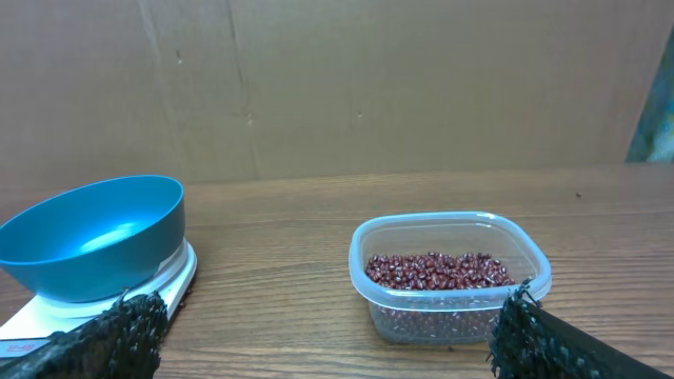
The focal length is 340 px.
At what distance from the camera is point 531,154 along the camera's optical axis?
0.603 metres

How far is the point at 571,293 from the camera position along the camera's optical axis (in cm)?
33.6

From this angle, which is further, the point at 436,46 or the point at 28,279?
the point at 436,46

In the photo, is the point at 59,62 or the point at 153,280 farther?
the point at 59,62

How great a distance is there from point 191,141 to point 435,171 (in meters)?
0.447

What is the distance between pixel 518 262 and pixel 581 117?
16.14 inches

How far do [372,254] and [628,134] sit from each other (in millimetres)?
545

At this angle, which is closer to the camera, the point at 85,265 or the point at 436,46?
the point at 85,265

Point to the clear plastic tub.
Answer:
(453, 220)

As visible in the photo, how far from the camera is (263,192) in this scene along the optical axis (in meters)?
0.594

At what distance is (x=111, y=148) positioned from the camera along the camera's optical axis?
2.068 ft

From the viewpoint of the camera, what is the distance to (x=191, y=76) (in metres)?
0.567

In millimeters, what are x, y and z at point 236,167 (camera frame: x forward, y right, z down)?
(637, -182, -37)

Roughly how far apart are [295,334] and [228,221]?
0.809 ft

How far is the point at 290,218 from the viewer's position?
0.508m

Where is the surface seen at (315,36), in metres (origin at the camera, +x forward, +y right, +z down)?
(0.532, -0.029, -0.236)

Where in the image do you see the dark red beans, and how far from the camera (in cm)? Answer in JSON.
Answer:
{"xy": [442, 270], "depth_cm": 31.6}

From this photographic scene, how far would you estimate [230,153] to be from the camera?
625mm

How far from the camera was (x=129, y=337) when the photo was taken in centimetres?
7.8
